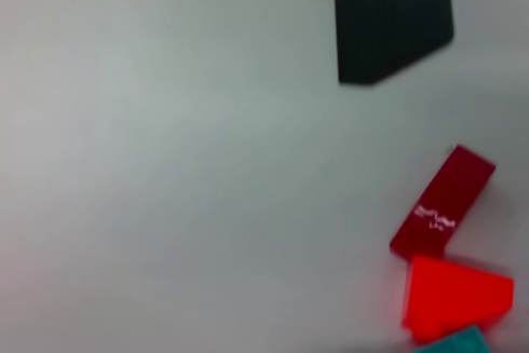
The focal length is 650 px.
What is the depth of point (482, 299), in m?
0.201
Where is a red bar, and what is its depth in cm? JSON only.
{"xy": [444, 201], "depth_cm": 22.4}
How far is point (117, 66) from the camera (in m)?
0.273
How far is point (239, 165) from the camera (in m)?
0.246
